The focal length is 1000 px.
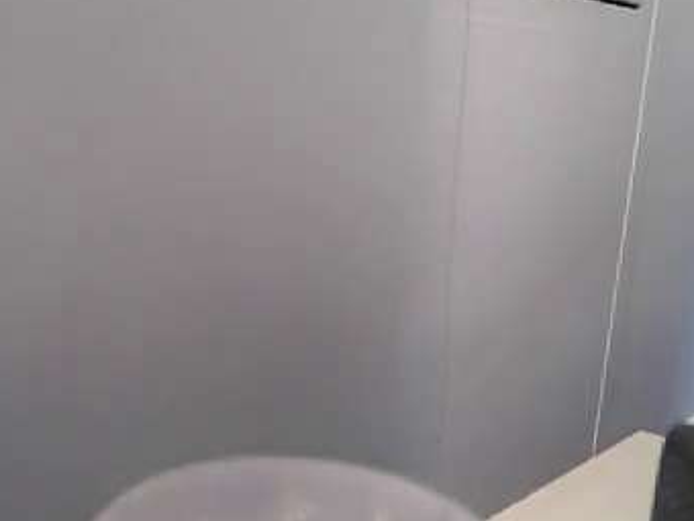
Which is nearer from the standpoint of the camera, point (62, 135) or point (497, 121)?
point (62, 135)

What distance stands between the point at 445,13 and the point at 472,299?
0.344m

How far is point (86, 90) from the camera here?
67.5 centimetres

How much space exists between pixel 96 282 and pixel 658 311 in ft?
4.447

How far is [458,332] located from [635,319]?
26.05 inches

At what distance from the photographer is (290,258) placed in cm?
89.1

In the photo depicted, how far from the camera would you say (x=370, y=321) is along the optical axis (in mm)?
1015

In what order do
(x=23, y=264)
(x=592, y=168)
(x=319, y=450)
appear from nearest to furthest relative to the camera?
(x=23, y=264) < (x=319, y=450) < (x=592, y=168)

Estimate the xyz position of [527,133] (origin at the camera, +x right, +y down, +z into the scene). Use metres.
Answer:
(0.219, -0.155, 1.260)

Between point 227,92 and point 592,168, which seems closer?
point 227,92

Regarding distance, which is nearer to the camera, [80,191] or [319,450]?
[80,191]

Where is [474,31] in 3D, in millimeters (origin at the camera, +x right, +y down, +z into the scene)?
(137, -248, 1106)

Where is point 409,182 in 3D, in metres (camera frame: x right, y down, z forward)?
(0.063, -0.080, 1.039)

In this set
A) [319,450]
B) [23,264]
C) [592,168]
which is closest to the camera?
[23,264]

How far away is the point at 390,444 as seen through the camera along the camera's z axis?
3.580 ft

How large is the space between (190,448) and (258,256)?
0.170 metres

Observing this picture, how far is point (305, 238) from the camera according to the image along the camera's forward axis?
2.961 ft

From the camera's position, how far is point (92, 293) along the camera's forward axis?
2.340 ft

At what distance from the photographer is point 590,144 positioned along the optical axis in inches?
57.15

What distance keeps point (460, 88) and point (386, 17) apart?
0.176 m

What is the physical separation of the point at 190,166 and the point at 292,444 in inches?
12.05

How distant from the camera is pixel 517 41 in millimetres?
1197

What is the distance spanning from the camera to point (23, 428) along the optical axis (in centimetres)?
68.6
